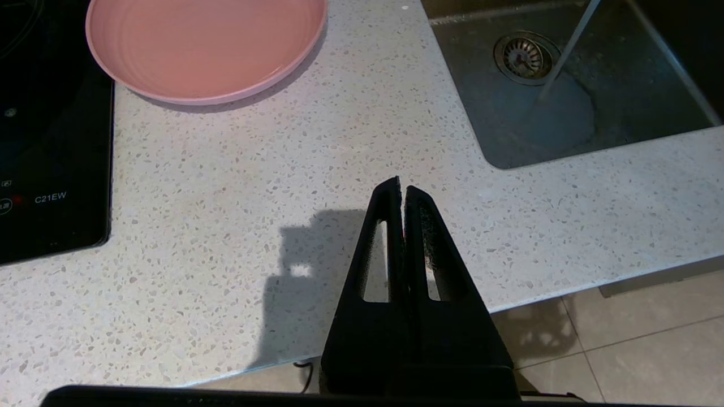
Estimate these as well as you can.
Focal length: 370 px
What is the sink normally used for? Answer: Washing dishes, food and hands.
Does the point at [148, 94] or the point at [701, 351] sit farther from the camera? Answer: The point at [701, 351]
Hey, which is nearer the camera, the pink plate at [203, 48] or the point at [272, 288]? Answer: The point at [272, 288]
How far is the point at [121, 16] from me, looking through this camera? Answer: 0.335 meters
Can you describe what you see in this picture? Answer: A speckled pale countertop holds a round pink dish between a black cooktop on the left and a metal sink on the right, with my black gripper in the foreground and a tiled floor below.
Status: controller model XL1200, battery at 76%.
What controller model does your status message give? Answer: The controller model is XL1200.
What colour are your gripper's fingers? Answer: My gripper's fingers are black.
